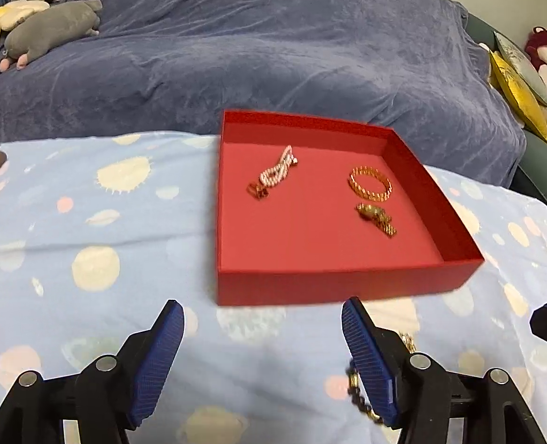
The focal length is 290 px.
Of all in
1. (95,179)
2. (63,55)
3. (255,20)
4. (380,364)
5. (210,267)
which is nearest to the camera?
(380,364)

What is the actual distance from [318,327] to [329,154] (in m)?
0.25

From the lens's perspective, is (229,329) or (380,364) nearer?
(380,364)

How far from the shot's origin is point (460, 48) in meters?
1.05

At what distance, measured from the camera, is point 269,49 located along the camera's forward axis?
2.594 feet

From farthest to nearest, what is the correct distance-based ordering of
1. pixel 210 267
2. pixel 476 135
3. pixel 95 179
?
pixel 476 135 > pixel 95 179 > pixel 210 267

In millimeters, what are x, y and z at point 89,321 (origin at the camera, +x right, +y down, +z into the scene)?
(-138, 74, 179)

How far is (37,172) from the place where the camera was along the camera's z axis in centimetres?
28.0

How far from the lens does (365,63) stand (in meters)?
0.87

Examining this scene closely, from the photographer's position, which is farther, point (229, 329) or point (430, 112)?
point (430, 112)

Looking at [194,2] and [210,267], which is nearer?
[210,267]

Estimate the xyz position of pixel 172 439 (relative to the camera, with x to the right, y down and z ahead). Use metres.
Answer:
(-0.062, 0.134, 0.136)

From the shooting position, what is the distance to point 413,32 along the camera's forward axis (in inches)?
39.87

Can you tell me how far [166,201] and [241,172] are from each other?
96 millimetres

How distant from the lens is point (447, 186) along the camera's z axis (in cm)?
41.0

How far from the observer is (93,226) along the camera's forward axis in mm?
242

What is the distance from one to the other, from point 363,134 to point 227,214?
231 millimetres

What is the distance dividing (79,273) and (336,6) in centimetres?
124.6

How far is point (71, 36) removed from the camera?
737 millimetres

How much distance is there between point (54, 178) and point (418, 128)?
0.93m

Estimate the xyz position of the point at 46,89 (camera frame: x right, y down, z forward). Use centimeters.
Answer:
(-67.9, -41.0, 61.8)

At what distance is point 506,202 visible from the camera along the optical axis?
0.42 meters

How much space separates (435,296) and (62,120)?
0.98 m
